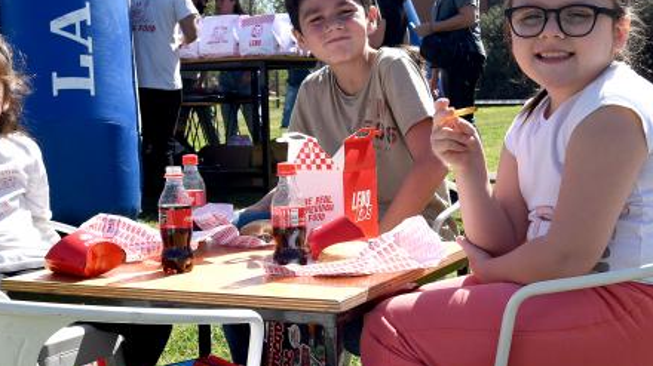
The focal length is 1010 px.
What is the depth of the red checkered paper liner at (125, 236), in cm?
284.6
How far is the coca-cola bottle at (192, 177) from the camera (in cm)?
299.2
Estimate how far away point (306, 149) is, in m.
2.723
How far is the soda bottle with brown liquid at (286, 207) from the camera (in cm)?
262.5
